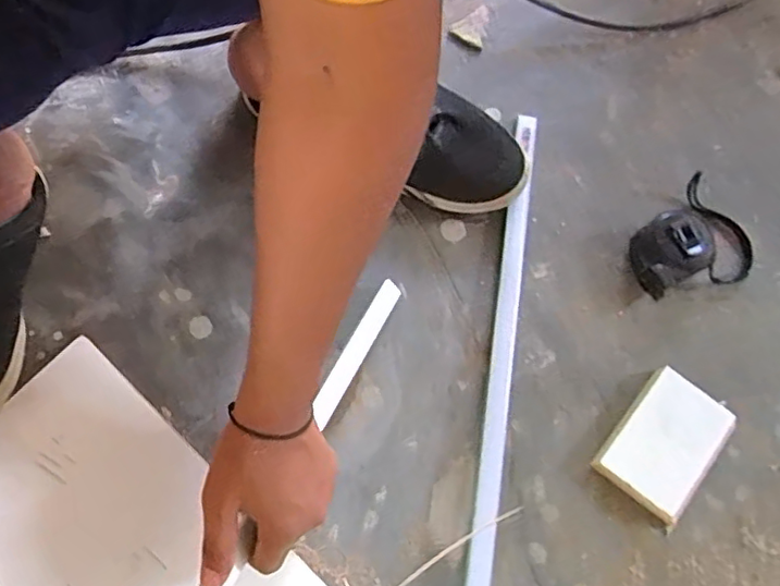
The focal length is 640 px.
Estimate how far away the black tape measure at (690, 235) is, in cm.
54.7
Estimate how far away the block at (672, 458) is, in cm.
50.5
